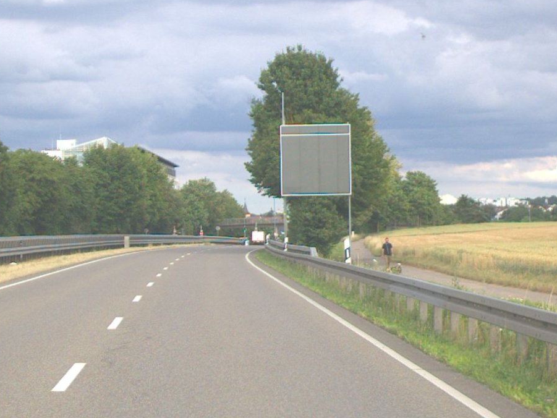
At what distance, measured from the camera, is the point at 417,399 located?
19120 mm

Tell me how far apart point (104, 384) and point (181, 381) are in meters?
1.03

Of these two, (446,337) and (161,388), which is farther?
(446,337)

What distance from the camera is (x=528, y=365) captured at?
22.3 meters

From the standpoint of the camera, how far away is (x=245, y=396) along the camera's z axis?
19284 mm

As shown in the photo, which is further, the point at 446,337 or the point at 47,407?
the point at 446,337

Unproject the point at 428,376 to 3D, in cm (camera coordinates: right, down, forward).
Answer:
(152, 169, 2145)

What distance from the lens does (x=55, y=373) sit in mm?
21913

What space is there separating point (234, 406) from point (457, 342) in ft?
33.1

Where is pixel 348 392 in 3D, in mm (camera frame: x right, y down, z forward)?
(650, 1698, 19680)

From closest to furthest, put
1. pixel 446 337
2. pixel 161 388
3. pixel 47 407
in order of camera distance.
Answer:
pixel 47 407
pixel 161 388
pixel 446 337

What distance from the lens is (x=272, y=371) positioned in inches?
880

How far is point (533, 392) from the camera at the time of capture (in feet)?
64.2

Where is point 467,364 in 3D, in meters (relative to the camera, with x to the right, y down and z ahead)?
(2.10, 1.72, 23.62)

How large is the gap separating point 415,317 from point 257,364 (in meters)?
10.5

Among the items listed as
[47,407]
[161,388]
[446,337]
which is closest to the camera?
[47,407]

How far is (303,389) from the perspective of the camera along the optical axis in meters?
20.1

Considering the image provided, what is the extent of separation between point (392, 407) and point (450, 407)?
49 cm

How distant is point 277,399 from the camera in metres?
18.8

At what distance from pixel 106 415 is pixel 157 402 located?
1287mm

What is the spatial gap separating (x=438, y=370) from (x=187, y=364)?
279cm

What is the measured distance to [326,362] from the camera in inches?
947
